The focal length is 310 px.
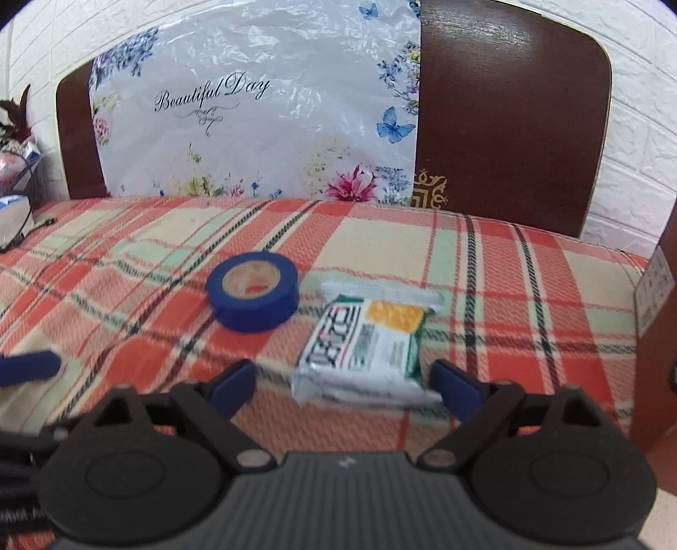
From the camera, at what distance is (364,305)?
15.1cm

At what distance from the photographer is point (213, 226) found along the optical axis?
0.259 meters

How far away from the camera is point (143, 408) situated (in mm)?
67

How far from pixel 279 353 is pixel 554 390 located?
0.145 m

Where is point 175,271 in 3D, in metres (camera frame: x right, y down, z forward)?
(-0.124, -0.015, 0.205)

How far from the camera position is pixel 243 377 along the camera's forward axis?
113 millimetres

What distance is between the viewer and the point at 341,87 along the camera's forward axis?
25.7 cm

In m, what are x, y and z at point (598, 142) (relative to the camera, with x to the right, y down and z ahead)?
(0.258, -0.153, 0.218)

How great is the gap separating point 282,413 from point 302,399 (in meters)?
0.011

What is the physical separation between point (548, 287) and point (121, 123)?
52.8 cm

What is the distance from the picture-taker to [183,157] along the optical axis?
33.1 centimetres

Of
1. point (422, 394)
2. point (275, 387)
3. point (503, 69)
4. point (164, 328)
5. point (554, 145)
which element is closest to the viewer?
point (422, 394)

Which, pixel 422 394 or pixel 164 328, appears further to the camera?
pixel 164 328

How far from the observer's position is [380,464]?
55 mm

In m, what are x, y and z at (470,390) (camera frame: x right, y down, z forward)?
(0.041, 0.033, 0.095)

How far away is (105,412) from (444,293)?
18.5 centimetres

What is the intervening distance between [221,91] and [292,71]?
0.085 meters

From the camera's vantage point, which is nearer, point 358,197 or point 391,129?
point 391,129

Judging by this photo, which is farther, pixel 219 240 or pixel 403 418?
pixel 219 240

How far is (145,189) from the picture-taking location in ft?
1.223

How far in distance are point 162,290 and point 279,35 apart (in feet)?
0.868

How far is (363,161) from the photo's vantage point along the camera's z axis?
0.976 ft

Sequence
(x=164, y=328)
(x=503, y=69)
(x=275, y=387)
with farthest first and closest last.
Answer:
(x=503, y=69) > (x=164, y=328) > (x=275, y=387)
